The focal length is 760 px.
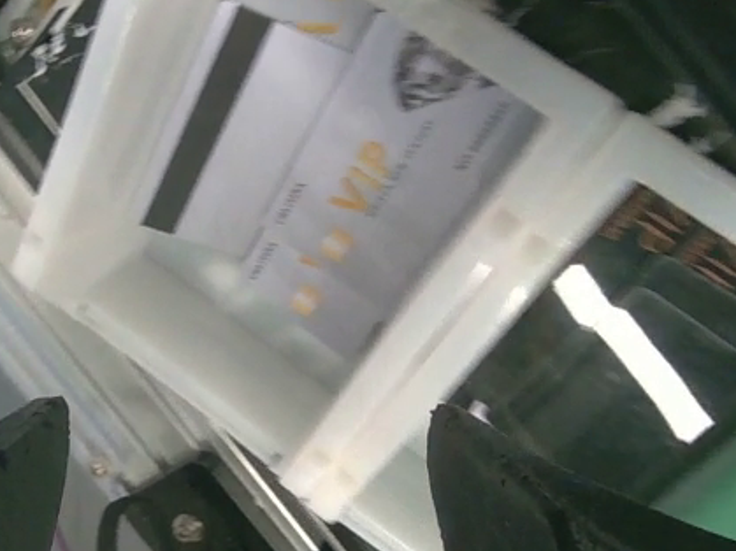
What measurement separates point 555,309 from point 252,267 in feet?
0.36

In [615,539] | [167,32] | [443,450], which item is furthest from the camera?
[167,32]

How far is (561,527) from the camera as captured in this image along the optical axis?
89 millimetres

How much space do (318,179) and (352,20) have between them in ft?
0.17

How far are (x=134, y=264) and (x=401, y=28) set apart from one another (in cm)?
13.3

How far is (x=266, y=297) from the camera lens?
0.29 m

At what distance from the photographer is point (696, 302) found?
9.37 inches

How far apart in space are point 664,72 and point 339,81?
0.09 m

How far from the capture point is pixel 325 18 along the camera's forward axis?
24.0 cm

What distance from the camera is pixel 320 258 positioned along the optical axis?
27.7 centimetres

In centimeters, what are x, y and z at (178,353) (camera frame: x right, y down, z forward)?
(-7.1, 2.9, 27.5)

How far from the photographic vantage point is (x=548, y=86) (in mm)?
170

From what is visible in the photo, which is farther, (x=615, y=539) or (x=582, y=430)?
(x=582, y=430)

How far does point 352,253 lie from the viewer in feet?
0.89

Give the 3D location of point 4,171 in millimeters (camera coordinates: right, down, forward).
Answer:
(-163, -47, 324)

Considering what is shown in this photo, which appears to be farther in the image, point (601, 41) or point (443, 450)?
point (601, 41)

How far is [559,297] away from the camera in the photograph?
251 millimetres
